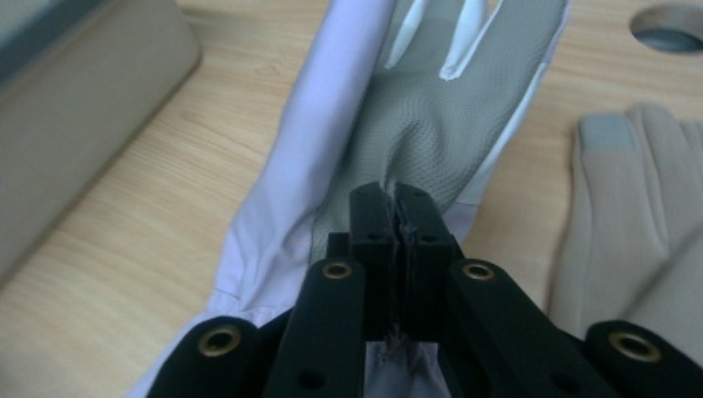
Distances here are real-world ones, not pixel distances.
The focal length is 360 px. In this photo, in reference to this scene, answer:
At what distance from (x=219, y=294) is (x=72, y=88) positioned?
149 mm

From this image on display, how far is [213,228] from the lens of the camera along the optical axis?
201 mm

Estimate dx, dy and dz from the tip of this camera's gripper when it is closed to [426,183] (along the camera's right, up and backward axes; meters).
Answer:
(0.016, 0.011, -0.003)

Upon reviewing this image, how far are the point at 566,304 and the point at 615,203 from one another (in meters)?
0.049

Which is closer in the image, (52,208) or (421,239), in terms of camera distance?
(421,239)

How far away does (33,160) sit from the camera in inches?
7.85

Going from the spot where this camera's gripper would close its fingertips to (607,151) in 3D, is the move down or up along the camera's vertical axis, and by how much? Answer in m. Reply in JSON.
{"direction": "up", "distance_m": 0.028}

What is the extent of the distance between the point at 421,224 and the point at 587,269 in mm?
109

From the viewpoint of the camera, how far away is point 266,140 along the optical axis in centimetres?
22.9

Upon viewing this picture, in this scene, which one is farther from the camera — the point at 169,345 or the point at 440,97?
the point at 169,345

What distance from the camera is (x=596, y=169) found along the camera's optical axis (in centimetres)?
16.4

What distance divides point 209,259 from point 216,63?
16.9 cm

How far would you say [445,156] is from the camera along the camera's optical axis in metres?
0.116

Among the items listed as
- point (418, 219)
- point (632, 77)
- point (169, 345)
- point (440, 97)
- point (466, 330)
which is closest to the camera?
point (466, 330)

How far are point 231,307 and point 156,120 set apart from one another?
16.3 cm

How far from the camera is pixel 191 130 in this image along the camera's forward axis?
0.810 feet

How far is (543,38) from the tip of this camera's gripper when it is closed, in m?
0.078

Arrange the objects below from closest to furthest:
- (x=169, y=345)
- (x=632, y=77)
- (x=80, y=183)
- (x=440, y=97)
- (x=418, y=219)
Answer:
1. (x=418, y=219)
2. (x=440, y=97)
3. (x=169, y=345)
4. (x=632, y=77)
5. (x=80, y=183)

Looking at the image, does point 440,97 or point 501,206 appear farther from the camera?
point 501,206

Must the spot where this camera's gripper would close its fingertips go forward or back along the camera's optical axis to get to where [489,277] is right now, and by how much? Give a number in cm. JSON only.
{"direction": "back", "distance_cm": 4.3}

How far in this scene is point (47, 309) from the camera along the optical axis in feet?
0.633

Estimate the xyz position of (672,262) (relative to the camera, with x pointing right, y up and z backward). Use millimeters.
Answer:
(119, -24, -132)

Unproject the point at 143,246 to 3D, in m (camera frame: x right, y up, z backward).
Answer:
(-0.118, -0.027, -0.203)

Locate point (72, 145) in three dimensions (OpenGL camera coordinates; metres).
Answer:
(-0.168, 0.032, -0.216)

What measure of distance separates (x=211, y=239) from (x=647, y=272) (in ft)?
0.652

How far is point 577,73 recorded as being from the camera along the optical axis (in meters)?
0.212

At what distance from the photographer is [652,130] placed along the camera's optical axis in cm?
16.5
